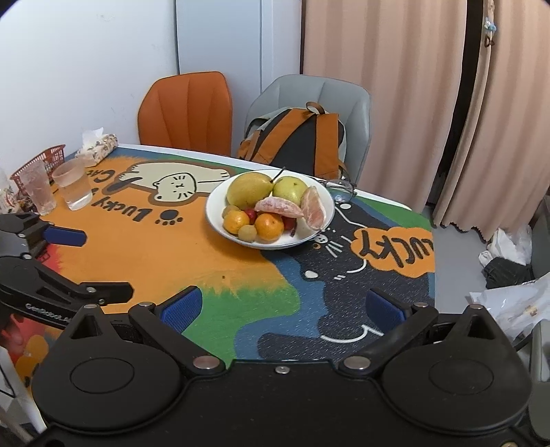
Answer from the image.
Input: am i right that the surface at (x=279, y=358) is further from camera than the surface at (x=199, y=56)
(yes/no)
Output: no
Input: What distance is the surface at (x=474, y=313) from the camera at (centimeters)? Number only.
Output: 7.1
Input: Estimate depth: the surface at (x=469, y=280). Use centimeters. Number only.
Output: 122.9
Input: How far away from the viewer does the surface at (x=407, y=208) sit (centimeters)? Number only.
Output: 48.3
